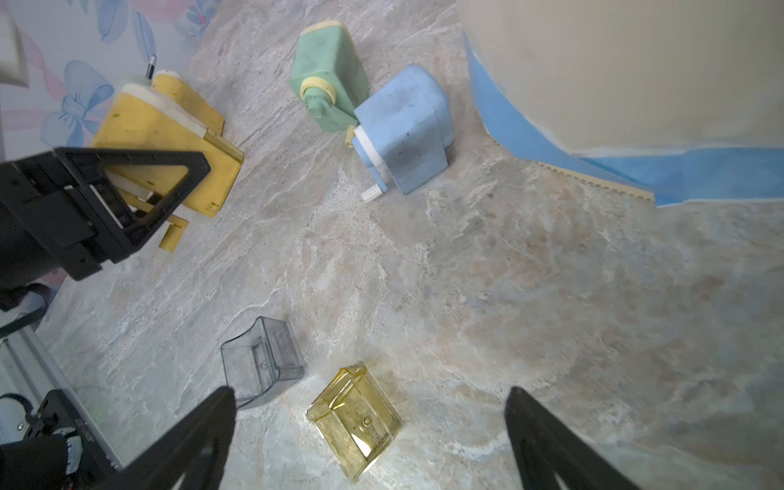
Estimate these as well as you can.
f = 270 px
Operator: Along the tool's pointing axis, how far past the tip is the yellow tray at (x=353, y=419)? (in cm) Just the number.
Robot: 8.4
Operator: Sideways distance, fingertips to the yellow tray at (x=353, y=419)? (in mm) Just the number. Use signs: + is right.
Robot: -19
